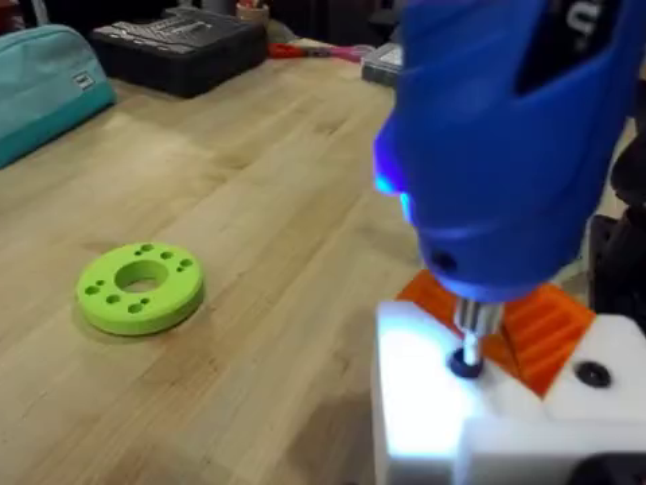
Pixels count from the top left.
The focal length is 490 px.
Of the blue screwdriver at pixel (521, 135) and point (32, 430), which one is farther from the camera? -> Point (32, 430) is further.
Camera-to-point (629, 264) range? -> 37.5 cm, roughly.
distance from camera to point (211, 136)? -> Maybe 61.9 cm.
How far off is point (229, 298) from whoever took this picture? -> Close to 39.8 cm.
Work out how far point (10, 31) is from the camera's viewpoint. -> I'd estimate 139.6 cm.
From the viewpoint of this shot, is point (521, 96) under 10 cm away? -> Yes
